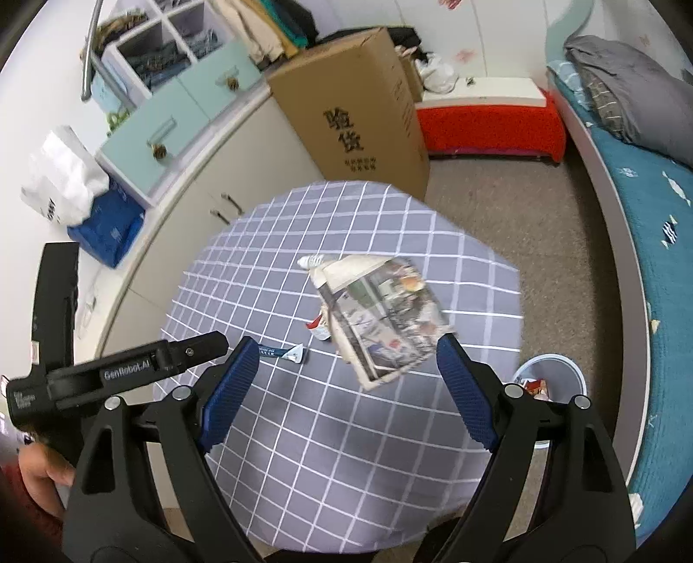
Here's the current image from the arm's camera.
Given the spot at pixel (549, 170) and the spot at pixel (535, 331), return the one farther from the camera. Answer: the spot at pixel (549, 170)
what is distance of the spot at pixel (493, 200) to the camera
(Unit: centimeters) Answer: The spot at pixel (493, 200) sits about 112.4 centimeters away.
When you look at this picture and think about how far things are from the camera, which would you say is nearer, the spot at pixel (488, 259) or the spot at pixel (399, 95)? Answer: The spot at pixel (488, 259) is closer.
